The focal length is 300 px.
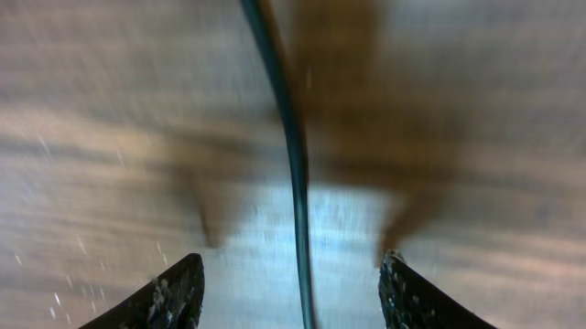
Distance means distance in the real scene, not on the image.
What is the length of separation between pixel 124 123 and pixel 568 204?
131 millimetres

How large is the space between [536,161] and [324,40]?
0.216 ft

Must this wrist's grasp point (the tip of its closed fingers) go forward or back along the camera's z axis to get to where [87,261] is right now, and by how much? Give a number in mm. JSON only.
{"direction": "forward", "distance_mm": 19}

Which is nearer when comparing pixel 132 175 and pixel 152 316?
pixel 152 316

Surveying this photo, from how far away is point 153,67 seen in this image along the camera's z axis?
0.258 ft

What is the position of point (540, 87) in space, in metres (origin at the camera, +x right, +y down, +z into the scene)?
(0.060, -0.019, 0.072)

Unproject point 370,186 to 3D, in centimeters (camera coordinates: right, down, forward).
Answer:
(2.3, 0.6, 8.8)

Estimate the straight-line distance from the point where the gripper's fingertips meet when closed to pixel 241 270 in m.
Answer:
0.023

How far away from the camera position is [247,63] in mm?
76

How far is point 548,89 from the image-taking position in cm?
7.2

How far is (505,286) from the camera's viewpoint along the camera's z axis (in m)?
0.100

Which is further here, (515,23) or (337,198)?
(337,198)

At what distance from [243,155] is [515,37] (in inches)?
2.92

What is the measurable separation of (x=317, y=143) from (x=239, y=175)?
26 mm

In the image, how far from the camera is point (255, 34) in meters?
0.072

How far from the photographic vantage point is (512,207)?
0.285 feet

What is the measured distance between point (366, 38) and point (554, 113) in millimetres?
51

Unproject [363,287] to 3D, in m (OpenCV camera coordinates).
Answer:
(0.025, 0.044, 0.106)

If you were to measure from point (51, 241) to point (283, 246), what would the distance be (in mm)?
88

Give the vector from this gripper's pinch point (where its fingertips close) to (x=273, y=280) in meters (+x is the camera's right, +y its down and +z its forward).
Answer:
(-0.007, 0.008, 0.013)

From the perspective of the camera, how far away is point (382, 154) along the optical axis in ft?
0.274

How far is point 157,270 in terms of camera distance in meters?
0.112

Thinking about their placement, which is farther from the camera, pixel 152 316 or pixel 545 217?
pixel 545 217

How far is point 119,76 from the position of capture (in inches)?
3.18

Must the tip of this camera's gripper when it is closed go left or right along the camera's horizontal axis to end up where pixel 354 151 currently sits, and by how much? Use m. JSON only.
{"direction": "right", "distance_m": 0.018}
